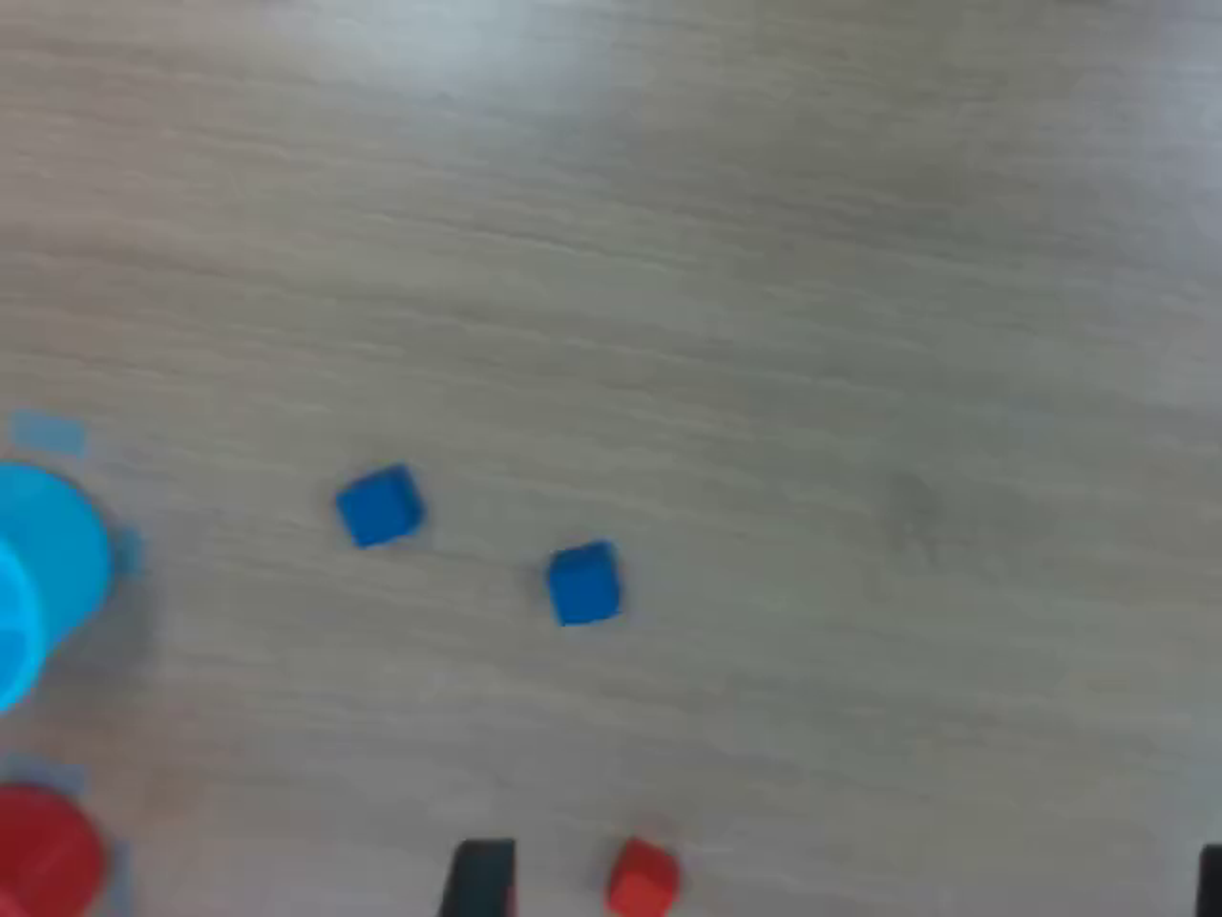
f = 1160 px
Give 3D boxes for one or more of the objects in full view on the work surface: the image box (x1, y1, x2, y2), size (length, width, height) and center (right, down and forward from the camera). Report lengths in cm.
blue cube: [336, 464, 426, 548]; [2.8, 2.7, 2.7]; [-9.7, 1.9, 50.0] cm
blue cube: [546, 541, 621, 627]; [2.7, 2.7, 2.8]; [-1.0, 5.2, 50.1] cm

